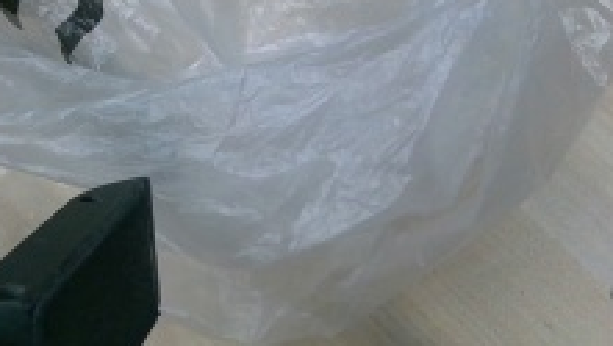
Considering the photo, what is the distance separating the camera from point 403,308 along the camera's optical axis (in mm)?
158

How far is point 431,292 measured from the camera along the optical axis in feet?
0.521

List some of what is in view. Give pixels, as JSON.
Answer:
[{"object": "plastic bag", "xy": [303, 120]}]

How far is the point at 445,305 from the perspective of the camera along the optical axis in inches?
6.19

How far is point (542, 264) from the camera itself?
0.159m

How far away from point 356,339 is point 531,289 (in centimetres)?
4.8

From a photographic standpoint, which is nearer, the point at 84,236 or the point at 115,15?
the point at 84,236

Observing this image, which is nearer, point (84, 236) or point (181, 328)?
point (84, 236)

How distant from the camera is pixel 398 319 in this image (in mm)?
157

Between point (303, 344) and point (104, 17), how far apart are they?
92 mm

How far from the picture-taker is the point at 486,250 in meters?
0.161

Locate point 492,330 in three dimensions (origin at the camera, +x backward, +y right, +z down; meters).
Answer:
(-0.154, 0.048, 0.041)

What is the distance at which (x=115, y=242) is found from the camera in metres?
0.081

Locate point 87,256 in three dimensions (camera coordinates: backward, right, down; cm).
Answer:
(-7.3, -2.6, 1.0)

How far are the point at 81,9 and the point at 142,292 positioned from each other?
0.064 m

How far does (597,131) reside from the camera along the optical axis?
0.170m
